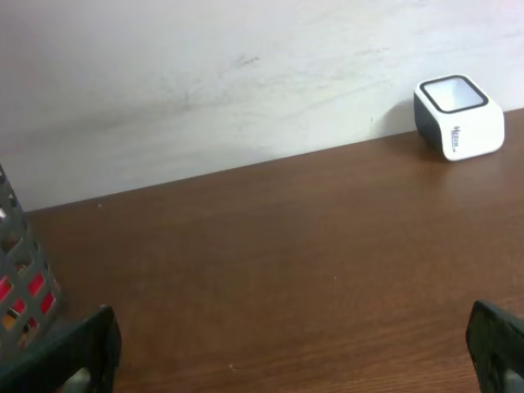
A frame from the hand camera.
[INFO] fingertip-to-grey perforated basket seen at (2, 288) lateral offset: Left by 22.5 centimeters
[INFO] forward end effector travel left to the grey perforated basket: 14.0 centimeters
